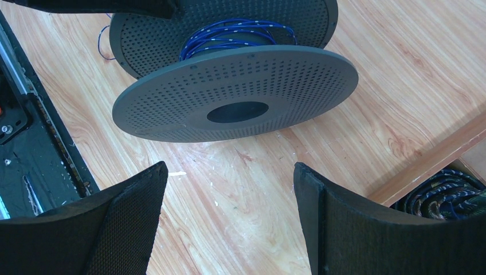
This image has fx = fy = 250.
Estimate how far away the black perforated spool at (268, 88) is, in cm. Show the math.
Real size ≈ 16.5 cm
Edges: (112, 111), (357, 76)
Size in the image = √((357 - 112)² + (111 - 76)²) = 247 px
Depth = focal length · real size / size in the image = 250 · 16.5 / 247 = 16.7 cm
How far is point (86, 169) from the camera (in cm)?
37.1
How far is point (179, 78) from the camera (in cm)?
13.2
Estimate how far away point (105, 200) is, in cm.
8.6
